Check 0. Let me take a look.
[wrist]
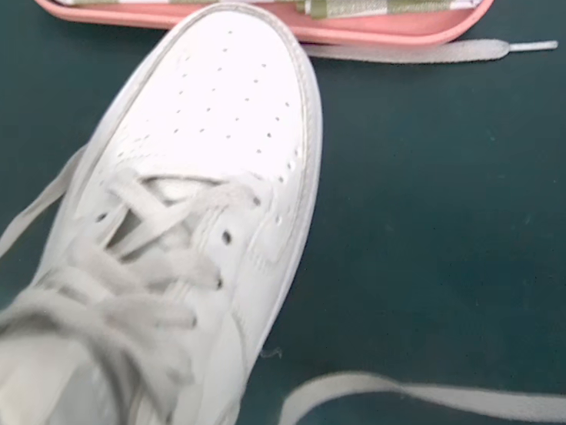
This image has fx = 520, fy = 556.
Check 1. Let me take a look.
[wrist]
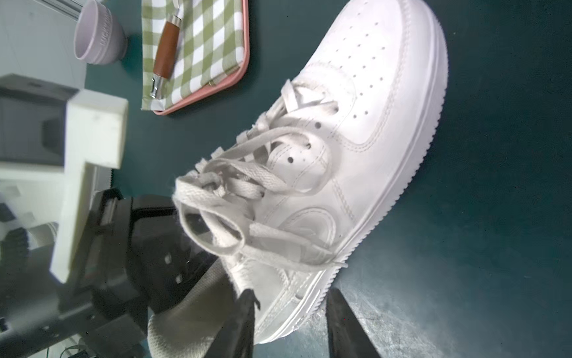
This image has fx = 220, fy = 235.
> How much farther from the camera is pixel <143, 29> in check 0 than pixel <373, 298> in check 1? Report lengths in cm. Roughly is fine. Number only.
6
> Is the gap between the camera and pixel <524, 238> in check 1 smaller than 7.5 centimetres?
No
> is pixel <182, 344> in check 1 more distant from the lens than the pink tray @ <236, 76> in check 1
No
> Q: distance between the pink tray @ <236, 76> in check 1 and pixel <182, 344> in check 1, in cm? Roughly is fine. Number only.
26
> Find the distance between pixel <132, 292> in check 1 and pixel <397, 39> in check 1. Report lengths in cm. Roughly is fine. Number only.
21
